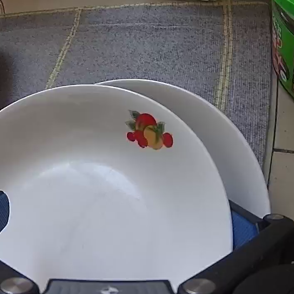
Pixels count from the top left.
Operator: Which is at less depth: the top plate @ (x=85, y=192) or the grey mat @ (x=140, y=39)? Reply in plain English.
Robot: the top plate
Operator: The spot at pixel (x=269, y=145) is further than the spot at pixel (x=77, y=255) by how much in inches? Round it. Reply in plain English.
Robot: Close to 1 inch.
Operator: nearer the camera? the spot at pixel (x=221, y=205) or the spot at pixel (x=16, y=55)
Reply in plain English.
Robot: The spot at pixel (x=221, y=205) is in front.
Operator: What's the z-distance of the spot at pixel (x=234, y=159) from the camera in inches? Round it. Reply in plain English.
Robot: Depth: 6 inches.
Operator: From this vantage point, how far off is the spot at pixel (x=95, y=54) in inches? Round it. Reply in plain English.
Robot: It's about 10 inches away.
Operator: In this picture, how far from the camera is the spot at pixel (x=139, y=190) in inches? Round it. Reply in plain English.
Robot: Maybe 6 inches.
